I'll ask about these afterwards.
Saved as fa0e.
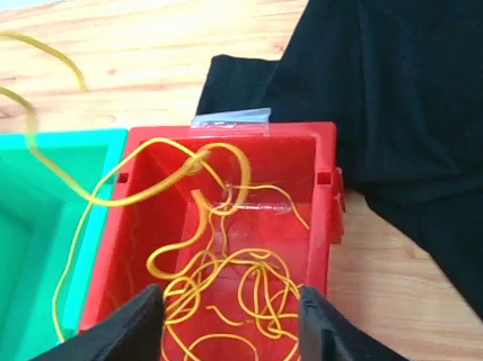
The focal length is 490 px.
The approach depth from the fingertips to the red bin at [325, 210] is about 8.0cm.
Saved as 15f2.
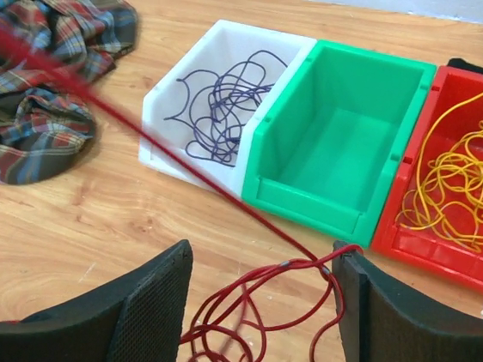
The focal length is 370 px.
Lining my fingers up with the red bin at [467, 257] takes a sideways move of 14.7cm to the right.
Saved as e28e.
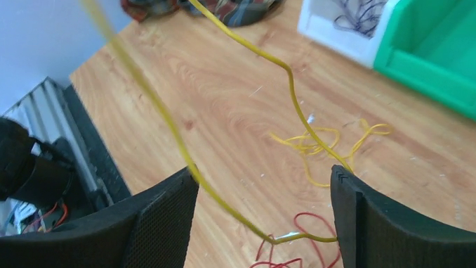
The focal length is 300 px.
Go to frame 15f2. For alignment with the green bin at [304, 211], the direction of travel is right.
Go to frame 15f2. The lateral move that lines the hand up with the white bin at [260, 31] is 1.3cm to the left.
